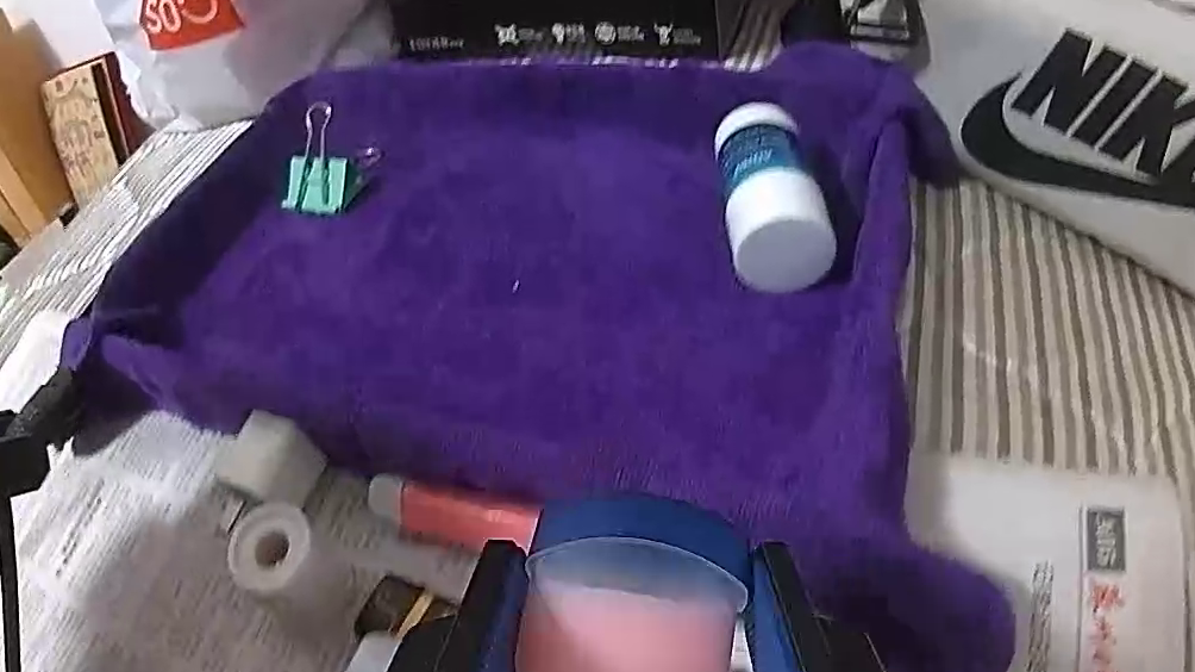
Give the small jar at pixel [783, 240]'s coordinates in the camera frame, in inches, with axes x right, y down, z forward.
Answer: (1.9, -1.8, 9.4)
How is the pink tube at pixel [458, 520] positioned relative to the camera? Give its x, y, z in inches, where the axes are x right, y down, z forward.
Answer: (-2.0, 1.6, 8.1)
